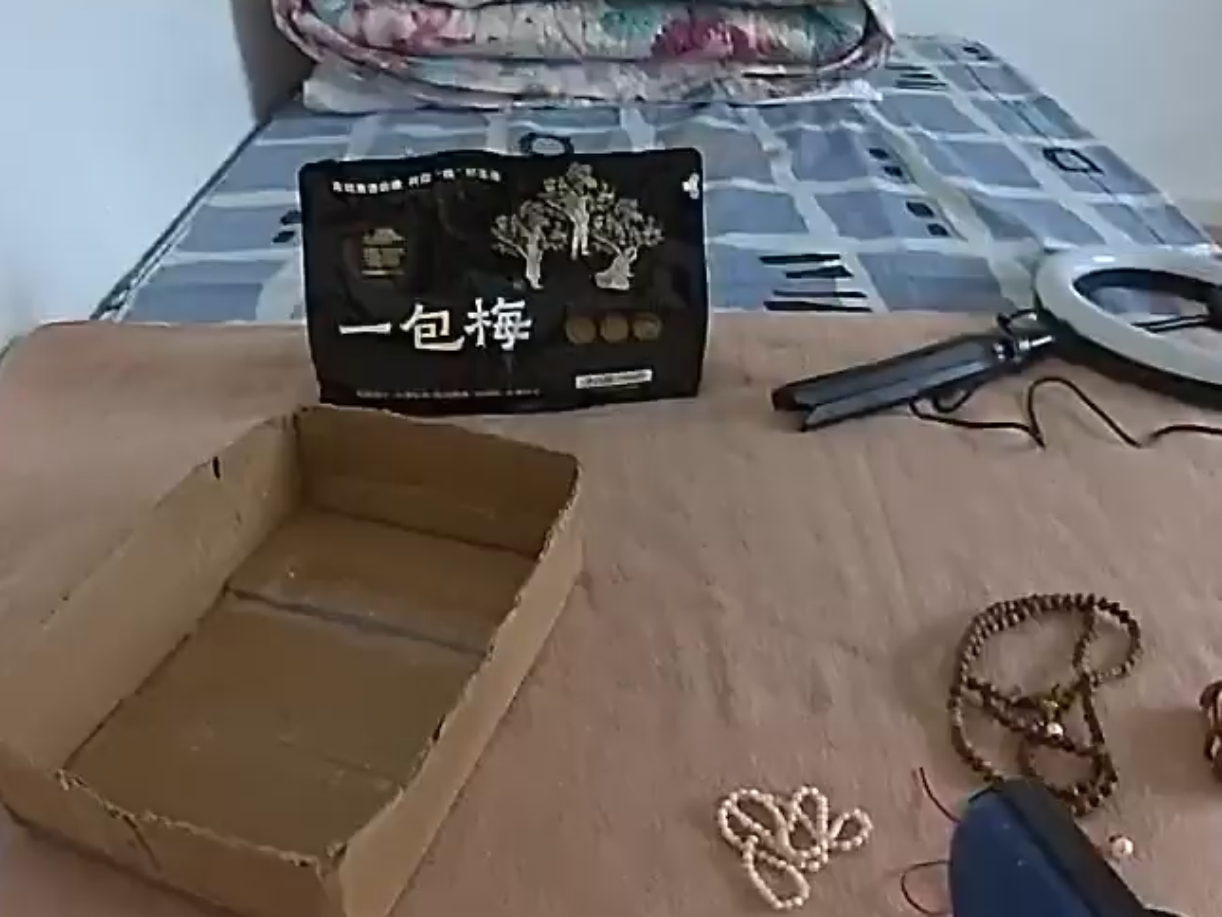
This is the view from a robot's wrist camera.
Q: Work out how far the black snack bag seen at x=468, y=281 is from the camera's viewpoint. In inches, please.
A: 26.6 inches.
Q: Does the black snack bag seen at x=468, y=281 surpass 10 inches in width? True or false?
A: False.
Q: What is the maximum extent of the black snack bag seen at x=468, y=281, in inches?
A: 9.2 inches.
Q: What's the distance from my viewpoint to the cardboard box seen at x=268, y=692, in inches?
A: 19.7 inches.
